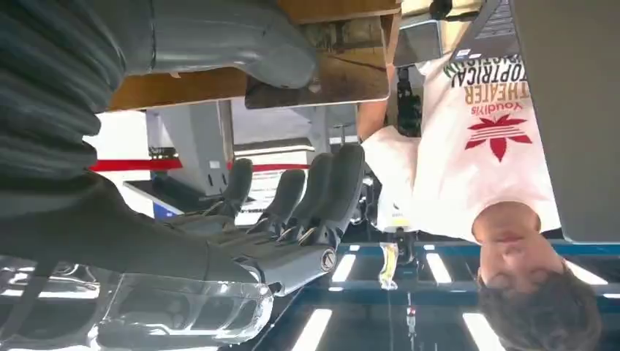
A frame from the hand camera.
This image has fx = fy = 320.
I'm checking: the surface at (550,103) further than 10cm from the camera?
Yep.
